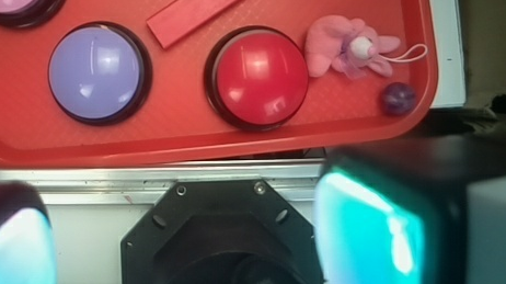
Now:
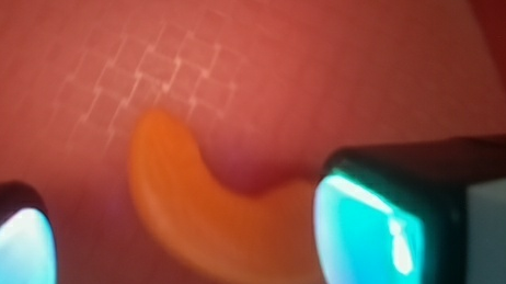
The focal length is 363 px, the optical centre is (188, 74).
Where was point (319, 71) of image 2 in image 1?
out of view
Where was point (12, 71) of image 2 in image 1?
out of view
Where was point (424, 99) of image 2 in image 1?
out of view
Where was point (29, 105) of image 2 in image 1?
out of view
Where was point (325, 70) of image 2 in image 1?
out of view
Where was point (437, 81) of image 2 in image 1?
out of view
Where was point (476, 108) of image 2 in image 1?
out of view
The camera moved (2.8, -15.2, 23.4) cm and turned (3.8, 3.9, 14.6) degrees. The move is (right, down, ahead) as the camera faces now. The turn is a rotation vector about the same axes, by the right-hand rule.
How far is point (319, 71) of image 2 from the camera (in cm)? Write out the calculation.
In image 1: out of view, so can't triangulate
Depth ~ 10.5 cm
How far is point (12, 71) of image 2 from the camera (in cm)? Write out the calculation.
In image 1: out of view, so can't triangulate
Depth ~ 10.0 cm
